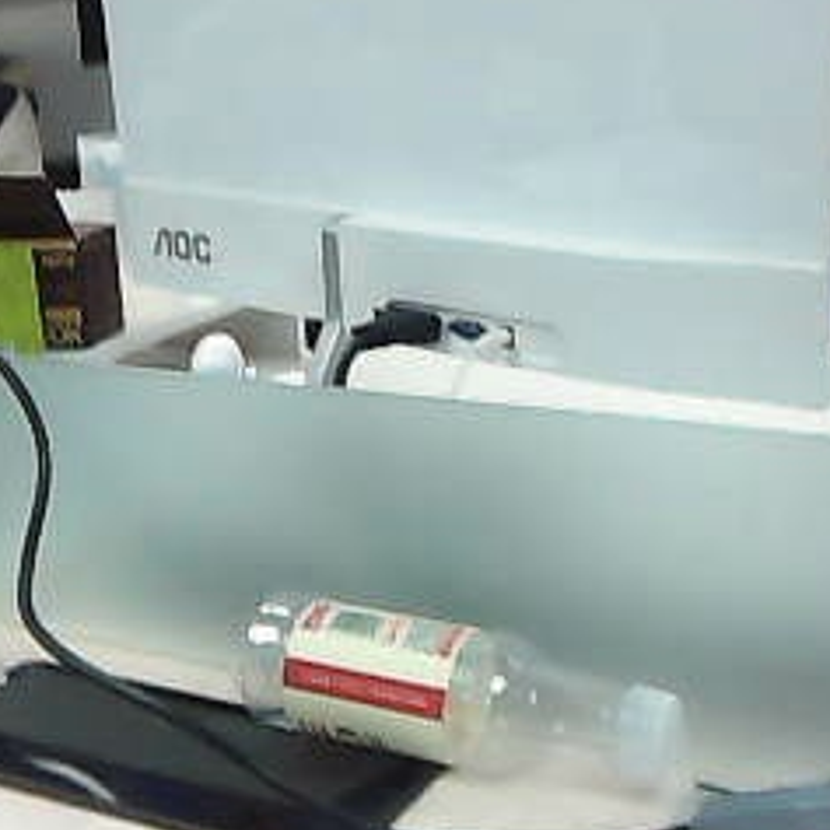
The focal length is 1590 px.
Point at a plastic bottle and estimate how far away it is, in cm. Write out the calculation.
Location: (432, 688)
Endpoints: (245, 651), (685, 739)
Size in pixels = √((685 − 245)² + (739 − 651)²) = 449 px
Actual size ≈ 20.9 cm
Depth = focal length × actual size ÷ size in pixels = 1590 × 20.9 ÷ 449 = 74.0 cm
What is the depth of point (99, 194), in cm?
124.3
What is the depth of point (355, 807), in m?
0.704
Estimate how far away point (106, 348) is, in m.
1.258
